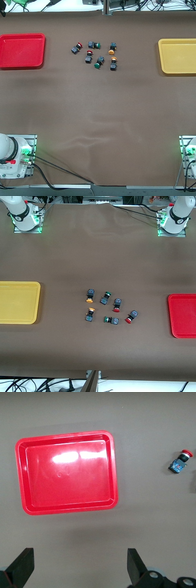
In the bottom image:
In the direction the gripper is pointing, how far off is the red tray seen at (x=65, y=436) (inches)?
14.5
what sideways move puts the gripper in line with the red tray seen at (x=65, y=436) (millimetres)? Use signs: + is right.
-73
